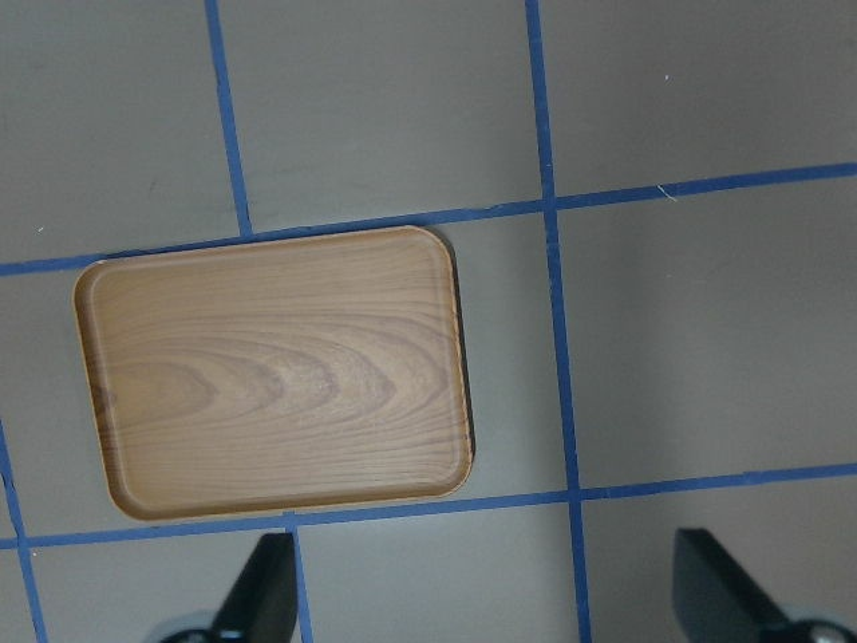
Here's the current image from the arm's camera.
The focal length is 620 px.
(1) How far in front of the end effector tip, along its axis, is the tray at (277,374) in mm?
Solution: 354
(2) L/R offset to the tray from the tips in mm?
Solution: left by 143
